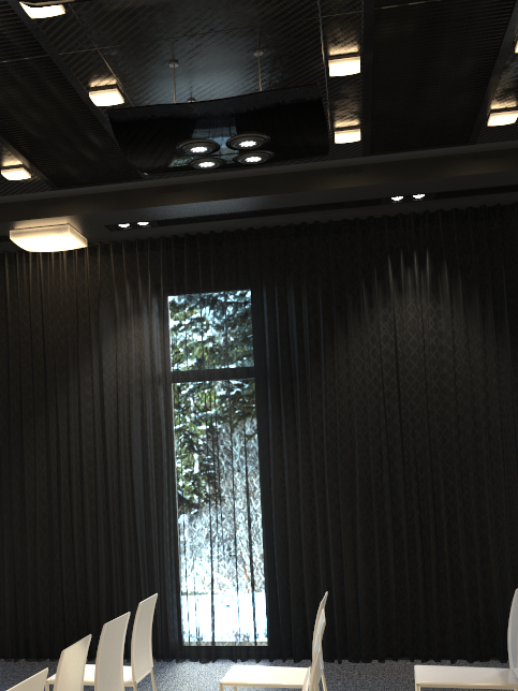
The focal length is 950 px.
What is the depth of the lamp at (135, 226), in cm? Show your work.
Opposite edges: (107, 228), (158, 223)
True size ~ 40.6 cm
Apparent size = sqrt((158 - 107)**2 + (228 - 223)**2) = 51 px
Distance from the camera = focal length * true size / apparent size = 950 * 40.6 / 51 = 756.3 cm
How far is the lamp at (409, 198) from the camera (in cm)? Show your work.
Opposite edges: (388, 200), (425, 196)
True size ~ 28.4 cm
Apparent size = sqrt((425 - 388)**2 + (200 - 196)**2) = 37 px
Distance from the camera = focal length * true size / apparent size = 950 * 28.4 / 37 = 729.2 cm
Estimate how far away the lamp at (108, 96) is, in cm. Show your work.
Opposite edges: (90, 99), (122, 95)
True size ~ 17.7 cm
Apparent size = sqrt((122 - 90)**2 + (99 - 95)**2) = 32 px
Distance from the camera = focal length * true size / apparent size = 950 * 17.7 / 32 = 525.5 cm
